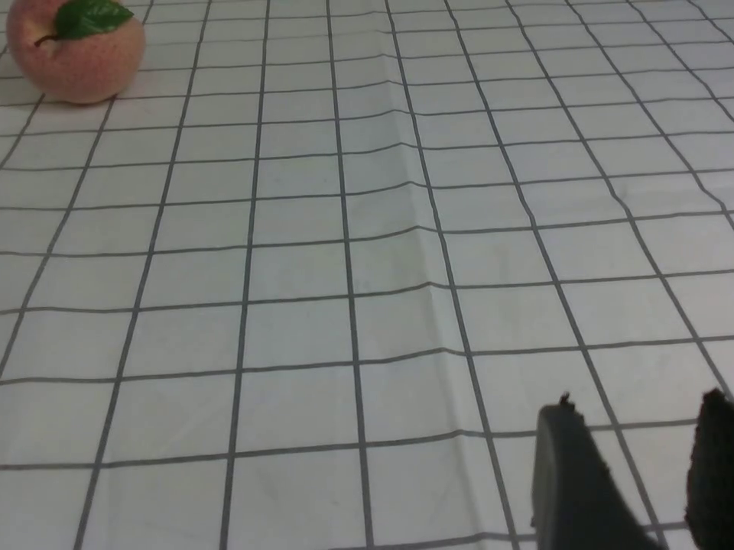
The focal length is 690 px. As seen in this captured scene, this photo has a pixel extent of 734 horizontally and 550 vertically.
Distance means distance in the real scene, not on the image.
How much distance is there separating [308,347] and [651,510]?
0.14 m

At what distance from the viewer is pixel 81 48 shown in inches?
16.34

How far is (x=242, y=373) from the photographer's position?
283 millimetres

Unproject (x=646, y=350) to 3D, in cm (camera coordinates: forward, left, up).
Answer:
(28.8, -11.6, -3.1)

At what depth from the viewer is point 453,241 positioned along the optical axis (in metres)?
0.34

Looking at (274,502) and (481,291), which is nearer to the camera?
(274,502)

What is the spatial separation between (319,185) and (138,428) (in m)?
0.17

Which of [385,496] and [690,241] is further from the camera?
[690,241]

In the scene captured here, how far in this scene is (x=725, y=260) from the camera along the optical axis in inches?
12.97

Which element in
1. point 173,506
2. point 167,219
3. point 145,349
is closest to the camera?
point 173,506

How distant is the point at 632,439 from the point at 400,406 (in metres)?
0.09

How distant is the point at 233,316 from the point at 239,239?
0.181 feet

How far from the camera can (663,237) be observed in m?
0.34

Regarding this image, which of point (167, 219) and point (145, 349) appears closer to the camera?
point (145, 349)

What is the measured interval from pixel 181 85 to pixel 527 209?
0.26 metres

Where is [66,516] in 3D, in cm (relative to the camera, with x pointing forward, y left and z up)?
(23.7, 10.3, -8.3)

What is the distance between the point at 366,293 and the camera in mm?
317

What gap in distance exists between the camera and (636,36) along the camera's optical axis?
0.52 metres

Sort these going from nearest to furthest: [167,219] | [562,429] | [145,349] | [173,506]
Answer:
[562,429] < [173,506] < [145,349] < [167,219]

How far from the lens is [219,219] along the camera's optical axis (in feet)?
1.19

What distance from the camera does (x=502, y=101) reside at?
1.479 ft

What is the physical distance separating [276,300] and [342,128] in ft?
0.51

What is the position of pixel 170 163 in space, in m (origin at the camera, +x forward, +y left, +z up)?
(0.404, 0.114, 0.065)
